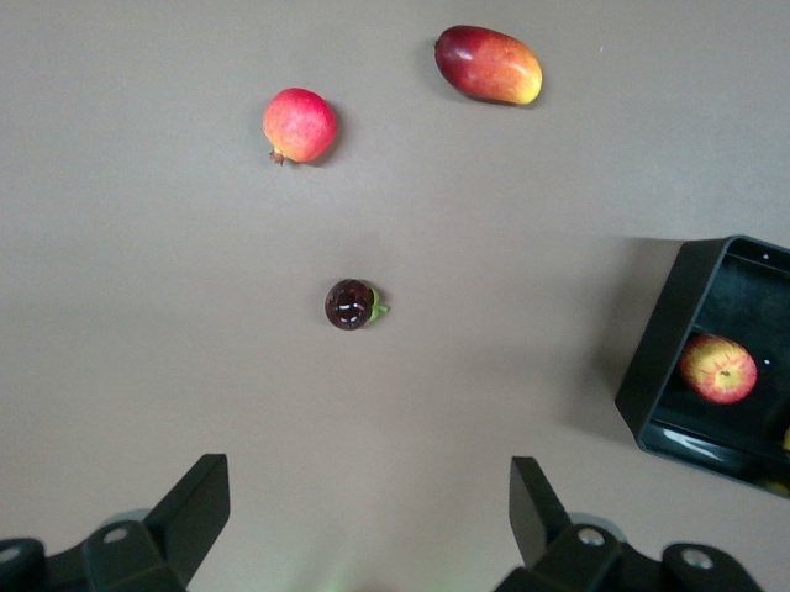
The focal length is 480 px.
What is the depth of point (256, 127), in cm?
58.5
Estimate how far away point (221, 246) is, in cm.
61.6
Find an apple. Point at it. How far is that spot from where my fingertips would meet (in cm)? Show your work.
Where the fingertips would meet: pixel (368, 482), depth ≈ 16.4 cm
Apple: pixel (717, 366), depth ≈ 51.6 cm
Forward = object depth - fingertip depth = 51.6 - 16.4 = 35.2 cm
Right of the fingertips ≈ 35.7 cm
Down from the fingertips ≈ 0.9 cm
Total distance = √(forward² + right² + down²) = √(35.2² + 35.7² + 0.9²) = 50.1 cm
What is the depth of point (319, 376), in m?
0.636
